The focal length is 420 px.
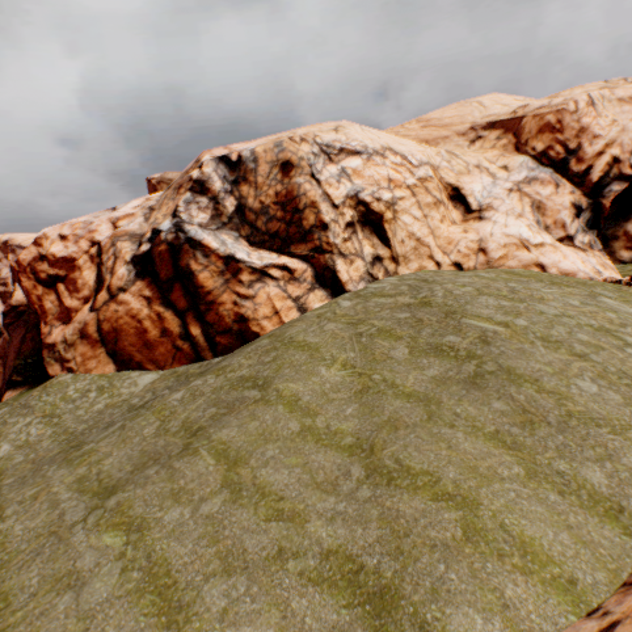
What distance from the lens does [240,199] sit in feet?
92.0

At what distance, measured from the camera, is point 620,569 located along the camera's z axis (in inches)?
352

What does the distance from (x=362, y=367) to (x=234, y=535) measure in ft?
28.0

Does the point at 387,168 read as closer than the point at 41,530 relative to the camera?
No

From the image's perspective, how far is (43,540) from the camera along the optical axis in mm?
12521

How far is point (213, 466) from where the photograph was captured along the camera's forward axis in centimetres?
1335

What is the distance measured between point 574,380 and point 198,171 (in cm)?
2537

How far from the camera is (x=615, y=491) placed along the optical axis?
10.7m

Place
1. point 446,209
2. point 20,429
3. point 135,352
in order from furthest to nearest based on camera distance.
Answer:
point 446,209
point 135,352
point 20,429

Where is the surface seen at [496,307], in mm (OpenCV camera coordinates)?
(8600, -443, 19739)

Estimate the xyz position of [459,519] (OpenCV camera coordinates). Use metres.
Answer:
(3.32, 4.68, 9.70)

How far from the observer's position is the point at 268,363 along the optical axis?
19261 mm

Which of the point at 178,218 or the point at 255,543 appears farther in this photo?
the point at 178,218

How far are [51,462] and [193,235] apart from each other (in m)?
14.1

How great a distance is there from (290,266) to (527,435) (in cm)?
1645

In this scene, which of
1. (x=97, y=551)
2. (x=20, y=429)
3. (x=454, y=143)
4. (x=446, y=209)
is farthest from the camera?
(x=454, y=143)

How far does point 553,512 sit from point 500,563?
2354mm

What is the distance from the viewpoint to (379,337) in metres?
19.4

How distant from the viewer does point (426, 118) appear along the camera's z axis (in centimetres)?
4647

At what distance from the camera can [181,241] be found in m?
25.7

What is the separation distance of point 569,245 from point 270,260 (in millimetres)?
23885

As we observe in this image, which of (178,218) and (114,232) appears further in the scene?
(114,232)

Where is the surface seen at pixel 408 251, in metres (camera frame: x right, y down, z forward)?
(6.24, -4.42, 27.96)
